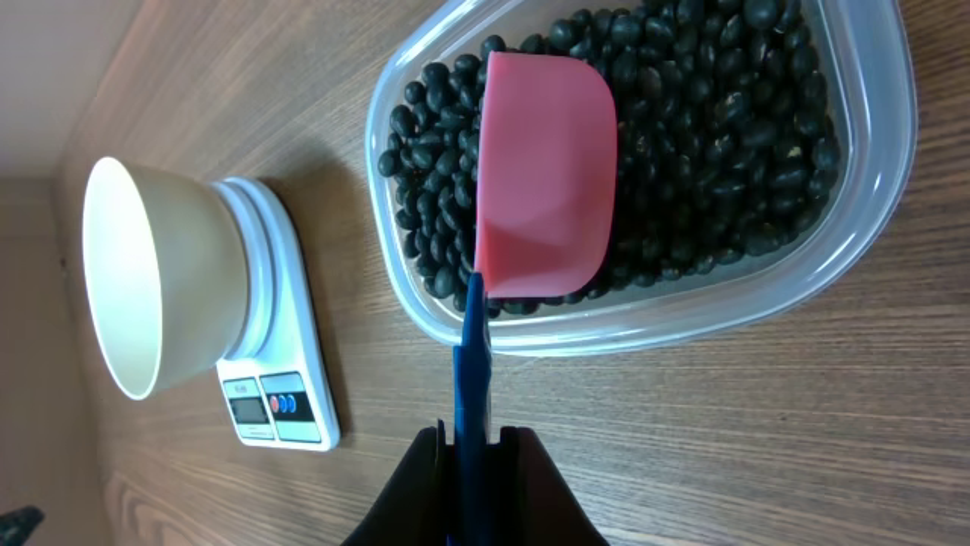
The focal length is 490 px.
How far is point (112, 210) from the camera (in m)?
0.37
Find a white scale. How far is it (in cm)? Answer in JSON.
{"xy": [270, 366], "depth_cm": 37.4}
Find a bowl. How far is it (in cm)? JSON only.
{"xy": [641, 317], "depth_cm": 13.7}
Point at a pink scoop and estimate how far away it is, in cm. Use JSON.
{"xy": [547, 144], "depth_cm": 12.8}
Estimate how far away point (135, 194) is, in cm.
29.2
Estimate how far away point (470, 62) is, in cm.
17.0
